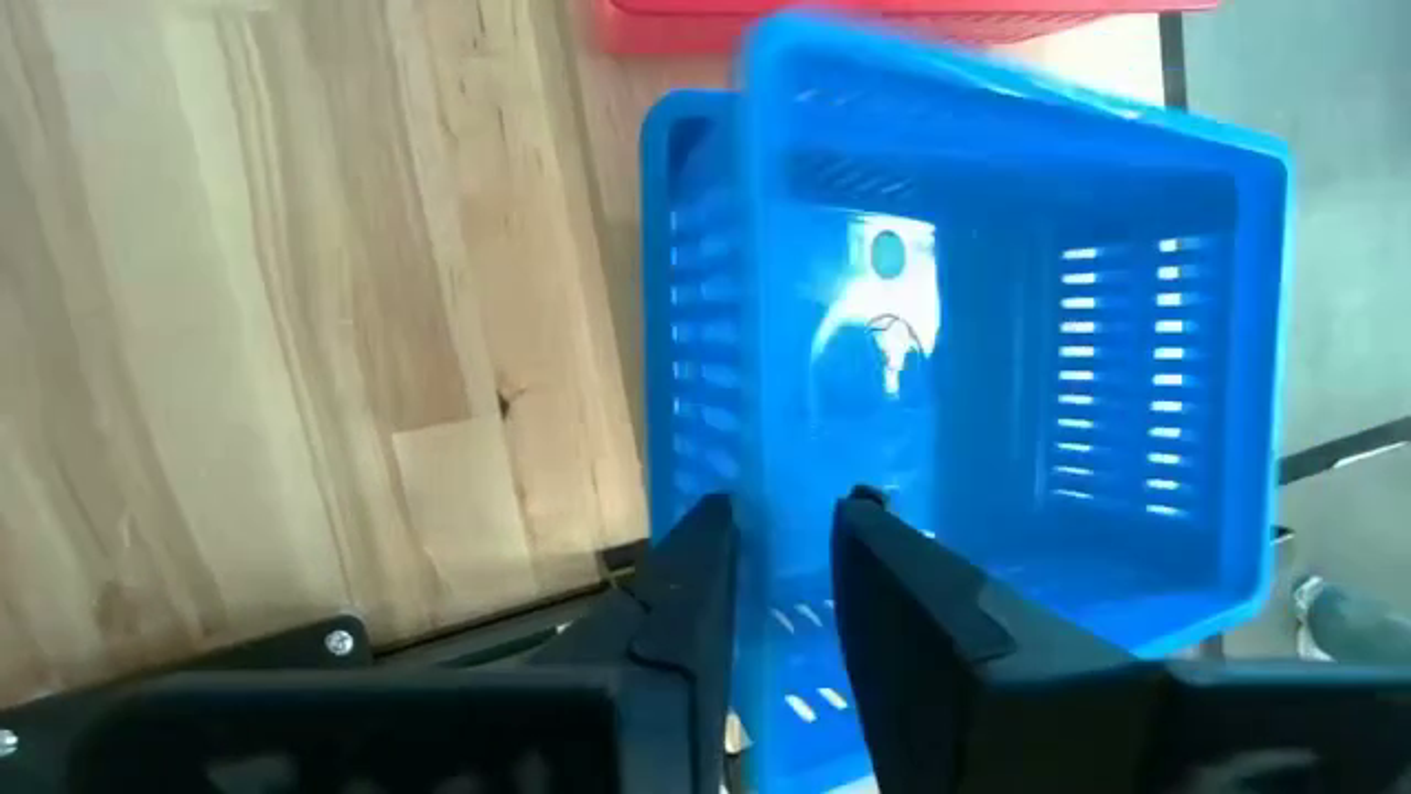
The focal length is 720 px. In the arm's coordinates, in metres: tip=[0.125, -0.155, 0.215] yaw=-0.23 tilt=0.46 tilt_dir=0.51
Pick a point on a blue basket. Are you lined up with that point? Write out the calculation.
Blue basket: at (966, 245)
Spot straight below the gripper: (563, 414)
Error right in the image ≈ 0.092 m
Error up in the image ≈ 0.059 m
Image right, in the arm's axes = (cos(yaw), sin(yaw)) = (cos(-0.23), sin(-0.23)) = (0.974, -0.228)
Image up, in the arm's axes = (-sin(yaw), cos(yaw)) = (0.228, 0.974)
Move = error right × image right + error up × image up = 0.092 × (0.974, -0.228) + 0.059 × (0.228, 0.974) = (0.103, 0.036) m
Goal = tip + move = (0.125, -0.155) + (0.103, 0.036) = (0.228, -0.119) m
Length of the move = √(0.103² + 0.036²) = 0.109 m
Lined up (within 0.02 m)? 0.109 ≥ 0.02, so no
